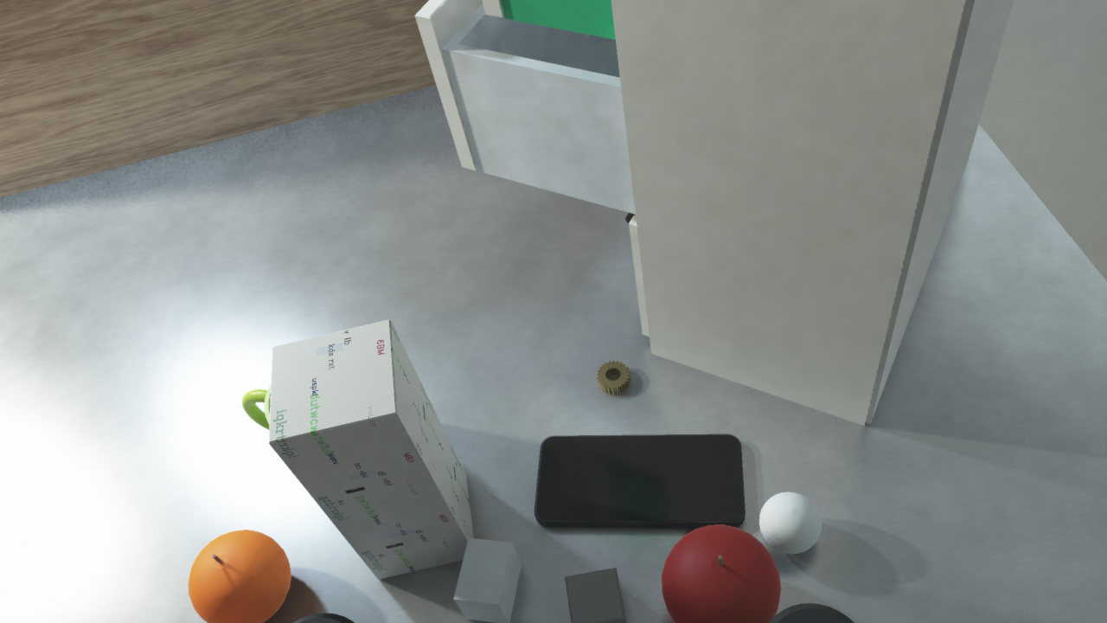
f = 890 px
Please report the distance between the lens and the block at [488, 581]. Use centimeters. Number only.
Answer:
57.7
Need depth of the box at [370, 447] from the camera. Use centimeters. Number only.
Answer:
49.8
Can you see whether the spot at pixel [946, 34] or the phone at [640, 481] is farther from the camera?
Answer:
phone at [640, 481]
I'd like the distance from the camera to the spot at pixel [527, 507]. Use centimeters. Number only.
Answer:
64.6
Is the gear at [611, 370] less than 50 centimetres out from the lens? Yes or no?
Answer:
no
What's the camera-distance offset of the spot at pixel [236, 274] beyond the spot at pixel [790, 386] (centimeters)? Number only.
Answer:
18.6
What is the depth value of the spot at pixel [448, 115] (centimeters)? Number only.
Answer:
62.0
